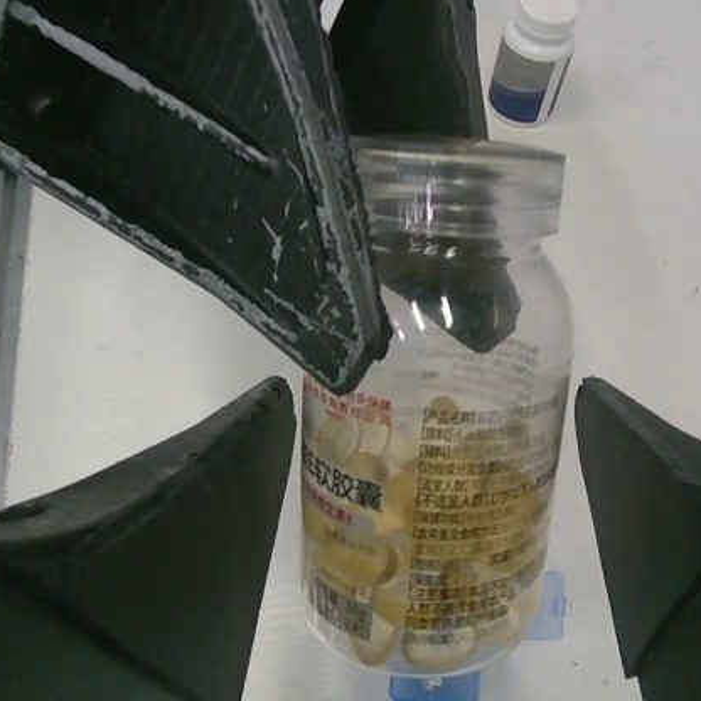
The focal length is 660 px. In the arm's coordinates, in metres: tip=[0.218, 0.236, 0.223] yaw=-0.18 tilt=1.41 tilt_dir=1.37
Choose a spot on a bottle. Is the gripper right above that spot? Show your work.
Bottle: pixel (440, 479)
Where the gripper would land: (436, 392)
Error right in the picture ~ -0.002 m
Error up in the picture ~ -0.029 m
Picture right, in the arm's axes = (cos(yaw), sin(yaw)) = (cos(-0.18), sin(-0.18)) = (0.984, -0.179)
Picture up, in the arm's axes = (-sin(yaw), cos(yaw)) = (0.179, 0.984)
Move = error right * picture right + error up * picture up = -0.002 * (0.984, -0.179) + (-0.029) * (0.179, 0.984) = (-0.007, -0.028) m
Target = tip + move = (0.218, 0.236) + (-0.007, -0.028) = (0.211, 0.208) m
Distance to move = sqrt((-0.007)**2 + (-0.028)**2) = 0.029 m
Lined up (within 0.02 m)? 0.029 >= 0.02, so no
